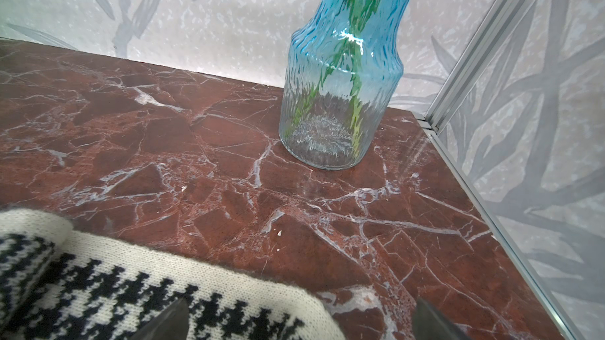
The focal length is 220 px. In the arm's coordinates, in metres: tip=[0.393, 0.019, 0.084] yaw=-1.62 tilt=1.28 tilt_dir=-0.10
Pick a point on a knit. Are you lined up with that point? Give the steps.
Knit: pixel (77, 288)
Going straight down, the gripper lands at: (289, 334)
Error right in the image ~ -0.139 m
Error up in the image ~ 0.027 m
Image right, in the arm's axes = (cos(yaw), sin(yaw)) = (cos(-1.62), sin(-1.62)) = (-0.049, -0.999)
Image up, in the arm's axes = (-sin(yaw), cos(yaw)) = (0.999, -0.049)
Move = error right * image right + error up * image up = -0.139 * (-0.049, -0.999) + 0.027 * (0.999, -0.049) = (0.034, 0.138) m
Target = tip + move = (0.393, 0.019) + (0.034, 0.138) = (0.427, 0.157) m
Distance to move = sqrt(0.034**2 + 0.138**2) = 0.142 m
Lined up (within 0.02 m)? 0.142 >= 0.02, so no
